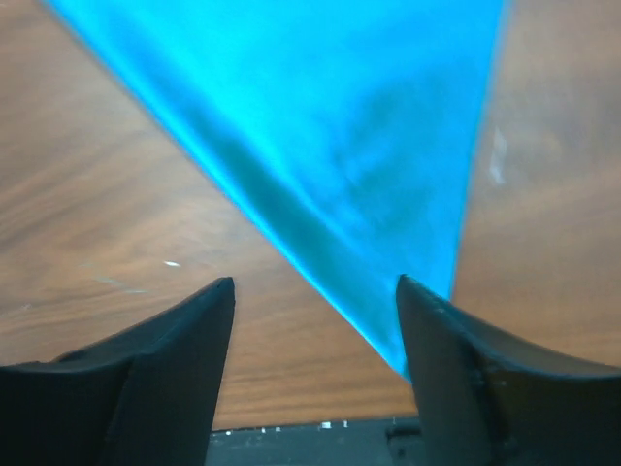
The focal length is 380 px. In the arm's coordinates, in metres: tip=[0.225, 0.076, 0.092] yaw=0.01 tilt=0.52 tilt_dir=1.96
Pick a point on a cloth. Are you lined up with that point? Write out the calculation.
Cloth: at (328, 112)
Spot straight below the gripper: (345, 217)
Offset right in the picture ≈ -0.009 m
Offset up in the picture ≈ 0.059 m
Picture right, in the arm's axes = (cos(yaw), sin(yaw)) = (cos(0.01), sin(0.01)) = (1.000, 0.010)
Picture up, in the arm's axes = (-sin(yaw), cos(yaw)) = (-0.010, 1.000)
Move = offset right × picture right + offset up × picture up = -0.009 × (1.000, 0.010) + 0.059 × (-0.010, 1.000) = (-0.010, 0.059) m
Goal = tip + move = (0.225, 0.076) + (-0.010, 0.059) = (0.215, 0.135) m
Length of the move = √((-0.010)² + 0.059²) = 0.060 m
Lined up (within 0.02 m)? 0.060 ≥ 0.02, so no
